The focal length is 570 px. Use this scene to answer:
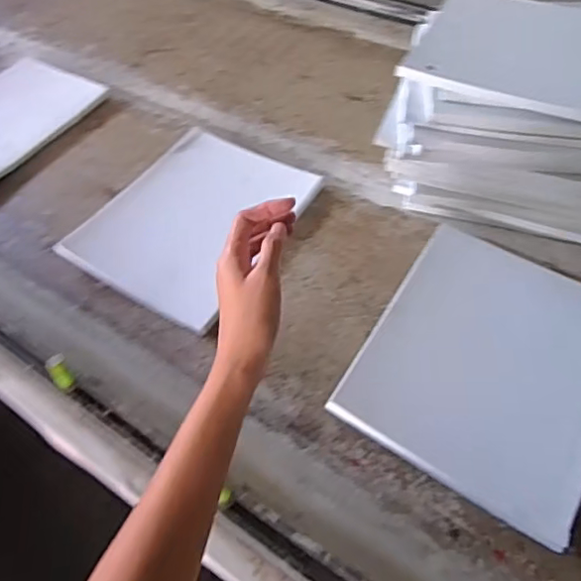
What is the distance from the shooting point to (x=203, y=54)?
3.158ft

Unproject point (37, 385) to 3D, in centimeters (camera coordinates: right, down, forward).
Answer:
(-25.9, 9.5, 59.3)

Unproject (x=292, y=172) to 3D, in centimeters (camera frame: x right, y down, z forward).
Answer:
(0.3, -15.9, 75.6)

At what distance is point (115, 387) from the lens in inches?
23.57

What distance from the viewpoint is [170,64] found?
3.094 ft

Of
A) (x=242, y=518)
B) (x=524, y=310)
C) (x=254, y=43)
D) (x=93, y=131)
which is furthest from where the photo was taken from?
(x=254, y=43)

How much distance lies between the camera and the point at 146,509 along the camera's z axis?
0.370 meters

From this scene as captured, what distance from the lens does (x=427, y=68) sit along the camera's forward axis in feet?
1.939

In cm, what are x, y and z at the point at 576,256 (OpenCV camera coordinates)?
(33.5, -4.2, 68.5)

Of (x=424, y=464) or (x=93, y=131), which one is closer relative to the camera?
(x=424, y=464)

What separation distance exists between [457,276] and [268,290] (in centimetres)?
30.9

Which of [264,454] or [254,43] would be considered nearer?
[264,454]

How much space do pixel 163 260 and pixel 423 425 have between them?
13.79 inches

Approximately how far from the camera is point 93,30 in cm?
102.1

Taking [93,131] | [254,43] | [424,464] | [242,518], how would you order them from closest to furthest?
1. [242,518]
2. [424,464]
3. [93,131]
4. [254,43]

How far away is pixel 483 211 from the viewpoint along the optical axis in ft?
2.359

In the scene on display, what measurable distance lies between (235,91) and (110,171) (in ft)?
0.826

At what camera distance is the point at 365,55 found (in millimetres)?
946

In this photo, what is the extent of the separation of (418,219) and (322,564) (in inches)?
16.32

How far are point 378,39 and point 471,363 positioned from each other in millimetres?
653

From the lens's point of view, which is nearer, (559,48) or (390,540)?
(390,540)

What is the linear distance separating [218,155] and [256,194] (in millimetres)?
89

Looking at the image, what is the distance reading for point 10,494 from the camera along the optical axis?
1366 millimetres
